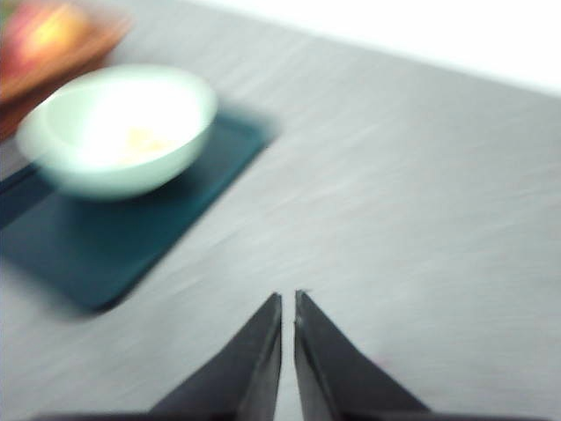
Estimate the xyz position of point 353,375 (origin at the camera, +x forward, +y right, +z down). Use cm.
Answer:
(7.7, 1.4, 3.2)

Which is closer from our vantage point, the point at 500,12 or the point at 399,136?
the point at 399,136

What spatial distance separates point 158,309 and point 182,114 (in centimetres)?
18.6

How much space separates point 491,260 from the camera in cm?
33.0

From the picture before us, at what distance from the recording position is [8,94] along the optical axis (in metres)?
0.341

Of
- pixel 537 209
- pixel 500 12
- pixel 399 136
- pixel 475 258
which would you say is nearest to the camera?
pixel 475 258

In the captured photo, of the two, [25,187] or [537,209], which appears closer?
[25,187]

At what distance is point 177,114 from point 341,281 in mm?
217

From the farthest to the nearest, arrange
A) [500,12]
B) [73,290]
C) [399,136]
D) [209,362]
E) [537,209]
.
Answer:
[500,12] → [399,136] → [537,209] → [73,290] → [209,362]

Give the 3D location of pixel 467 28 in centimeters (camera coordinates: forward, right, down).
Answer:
(59.2, 27.9, -27.2)

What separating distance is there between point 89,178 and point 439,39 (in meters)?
0.556

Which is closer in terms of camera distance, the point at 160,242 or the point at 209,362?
the point at 209,362

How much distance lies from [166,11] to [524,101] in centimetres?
53.1

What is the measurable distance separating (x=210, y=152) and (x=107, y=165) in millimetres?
116

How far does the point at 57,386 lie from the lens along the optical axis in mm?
236

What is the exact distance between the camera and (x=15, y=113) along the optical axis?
1.237 ft

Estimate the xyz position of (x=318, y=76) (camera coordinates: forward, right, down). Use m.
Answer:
(0.523, 0.050, -0.177)

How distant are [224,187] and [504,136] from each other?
0.335m

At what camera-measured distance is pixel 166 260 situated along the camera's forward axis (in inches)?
11.91

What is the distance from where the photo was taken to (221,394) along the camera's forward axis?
7.2cm

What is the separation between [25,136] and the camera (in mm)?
387

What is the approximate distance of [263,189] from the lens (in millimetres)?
365

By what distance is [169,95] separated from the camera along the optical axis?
0.377m
